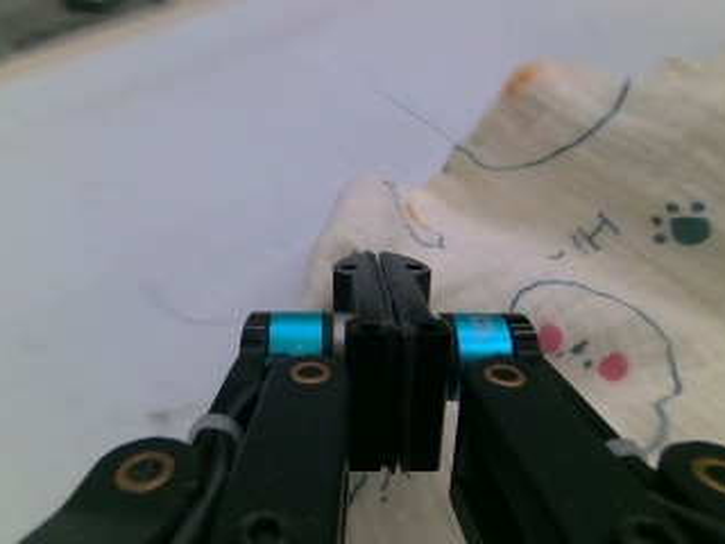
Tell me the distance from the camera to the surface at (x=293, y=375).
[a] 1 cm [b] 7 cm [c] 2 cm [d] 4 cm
[b] 7 cm
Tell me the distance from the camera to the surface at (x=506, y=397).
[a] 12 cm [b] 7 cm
[b] 7 cm
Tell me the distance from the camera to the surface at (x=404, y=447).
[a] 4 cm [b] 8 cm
[b] 8 cm
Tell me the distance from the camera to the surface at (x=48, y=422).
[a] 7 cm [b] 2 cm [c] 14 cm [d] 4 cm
[c] 14 cm
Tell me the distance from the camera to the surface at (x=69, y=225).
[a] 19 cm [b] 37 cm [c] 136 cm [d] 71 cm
[a] 19 cm
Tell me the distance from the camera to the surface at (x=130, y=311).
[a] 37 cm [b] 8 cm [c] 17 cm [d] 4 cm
[c] 17 cm
